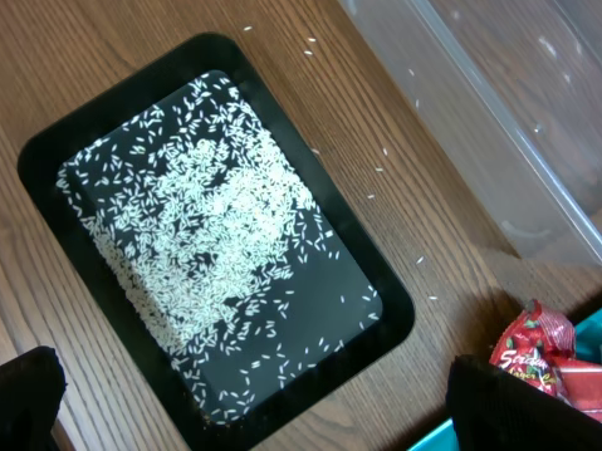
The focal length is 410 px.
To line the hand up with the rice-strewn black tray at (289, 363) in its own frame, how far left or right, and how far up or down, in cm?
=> Right 2.6 centimetres and down 16.5 centimetres.
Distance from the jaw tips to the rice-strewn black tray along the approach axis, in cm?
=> Around 16.8 centimetres.
